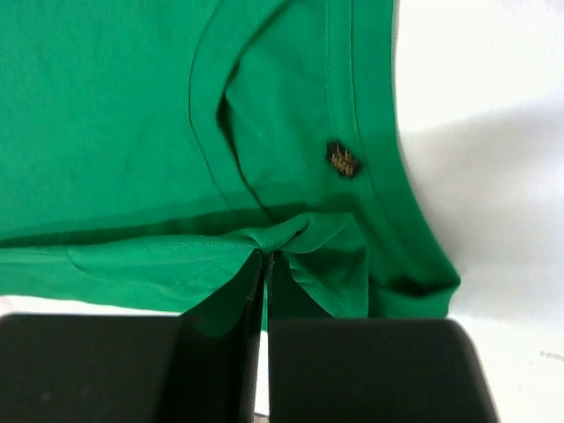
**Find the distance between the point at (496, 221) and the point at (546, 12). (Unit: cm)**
Roughly 7.7 centimeters in a straight line.

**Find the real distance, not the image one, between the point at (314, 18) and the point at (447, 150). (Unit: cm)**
About 7.4 centimeters, straight-line.

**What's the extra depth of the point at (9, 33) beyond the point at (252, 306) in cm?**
The gap is 10.6 centimeters.

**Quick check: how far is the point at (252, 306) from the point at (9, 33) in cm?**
roughly 22.4 centimeters

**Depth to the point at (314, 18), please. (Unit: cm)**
I'd say 13.4 centimeters.

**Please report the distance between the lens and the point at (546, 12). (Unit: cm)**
It's roughly 10.3 centimeters from the lens.

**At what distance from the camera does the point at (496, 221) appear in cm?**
Approximately 14.5 centimeters.

